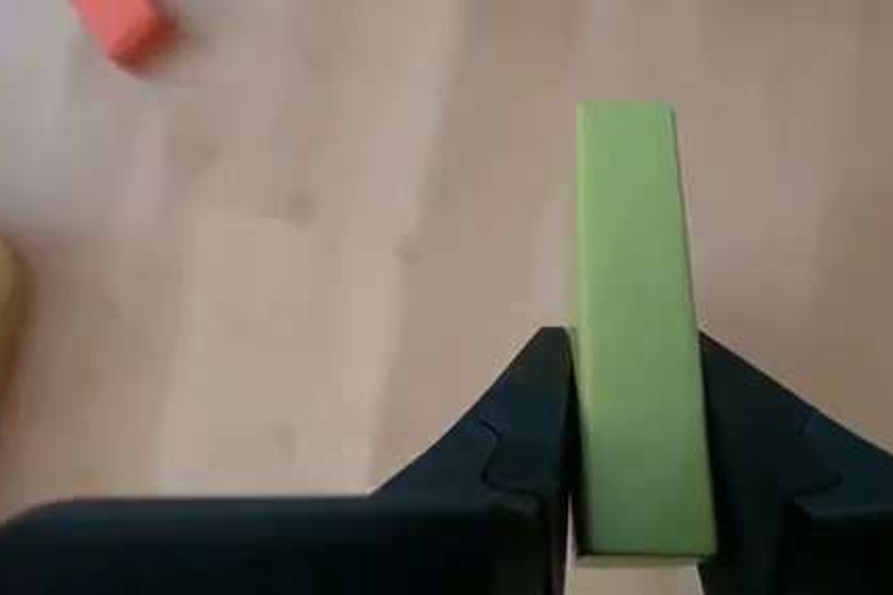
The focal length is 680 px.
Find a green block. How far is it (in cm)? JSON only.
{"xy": [648, 508], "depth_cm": 7.4}
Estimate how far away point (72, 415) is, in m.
0.279
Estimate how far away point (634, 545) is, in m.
0.072
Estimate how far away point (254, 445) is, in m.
0.257
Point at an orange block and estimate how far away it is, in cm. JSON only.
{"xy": [126, 19], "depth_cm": 28.3}
